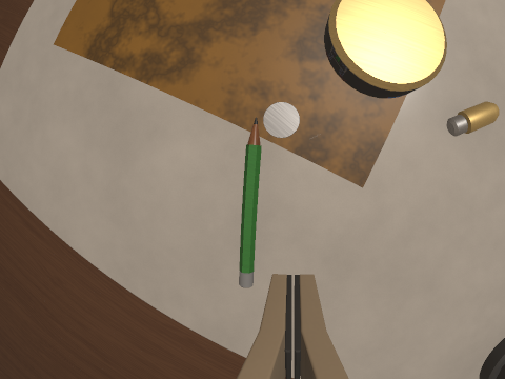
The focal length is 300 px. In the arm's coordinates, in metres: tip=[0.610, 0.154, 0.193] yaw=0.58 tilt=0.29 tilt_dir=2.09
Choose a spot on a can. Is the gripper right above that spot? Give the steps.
Can: at (385, 45)
Where the gripper would land: (290, 221)
Gap right in the image ≈ 0.060 m
Gap up in the image ≈ 0.119 m
Image right, in the arm's axes = (cos(yaw), sin(yaw)) = (cos(0.58), sin(0.58)) = (0.836, 0.548)
Image up, in the arm's axes = (-sin(yaw), cos(yaw)) = (-0.548, 0.836)
Move = gap right × image right + gap up × image up = 0.060 × (0.836, 0.548) + 0.119 × (-0.548, 0.836) = (-0.015, 0.132) m
Target = tip + move = (0.610, 0.154) + (-0.015, 0.132) = (0.595, 0.286) m
Distance to move = √((-0.015)² + 0.132²) = 0.133 m
Lined up (within 0.02 m)? 0.133 ≥ 0.02, so no
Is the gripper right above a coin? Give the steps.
Coin: at (281, 120)
Where the gripper would land: (290, 221)
Gap right in the image ≈ -0.007 m
Gap up in the image ≈ 0.072 m
Image right, in the arm's axes = (cos(yaw), sin(yaw)) = (cos(0.58), sin(0.58)) = (0.836, 0.548)
Image up, in the arm's axes = (-sin(yaw), cos(yaw)) = (-0.548, 0.836)
Move = gap right × image right + gap up × image up = -0.007 × (0.836, 0.548) + 0.072 × (-0.548, 0.836) = (-0.045, 0.056) m
Target = tip + move = (0.610, 0.154) + (-0.045, 0.056) = (0.565, 0.210) m
Distance to move = √((-0.045)² + 0.056²) = 0.072 m
Lined up (within 0.02 m)? 0.072 ≥ 0.02, so no
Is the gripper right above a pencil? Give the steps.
Pencil: at (249, 207)
Where the gripper would land: (290, 221)
Gap right in the image ≈ -0.028 m
Gap up in the image ≈ 0.011 m
Image right, in the arm's axes = (cos(yaw), sin(yaw)) = (cos(0.58), sin(0.58)) = (0.836, 0.548)
Image up, in the arm's axes = (-sin(yaw), cos(yaw)) = (-0.548, 0.836)
Move = gap right × image right + gap up × image up = -0.028 × (0.836, 0.548) + 0.011 × (-0.548, 0.836) = (-0.029, -0.006) m
Target = tip + move = (0.610, 0.154) + (-0.029, -0.006) = (0.581, 0.148) m
Distance to move = √((-0.029)² + (-0.006)²) = 0.030 m
Lined up (within 0.02 m)? 0.030 ≥ 0.02, so no
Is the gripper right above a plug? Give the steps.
Plug: at (472, 118)
Where the gripper would land: (290, 221)
Gap right in the image ≈ 0.135 m
Gap up in the image ≈ 0.079 m
Image right, in the arm's axes = (cos(yaw), sin(yaw)) = (cos(0.58), sin(0.58)) = (0.836, 0.548)
Image up, in the arm's axes = (-sin(yaw), cos(yaw)) = (-0.548, 0.836)
Move = gap right × image right + gap up × image up = 0.135 × (0.836, 0.548) + 0.079 × (-0.548, 0.836) = (0.070, 0.140) m
Target = tip + move = (0.610, 0.154) + (0.070, 0.140) = (0.680, 0.294) m
Distance to move = √(0.070² + 0.140²) = 0.157 m
Lined up (within 0.02 m)? 0.157 ≥ 0.02, so no
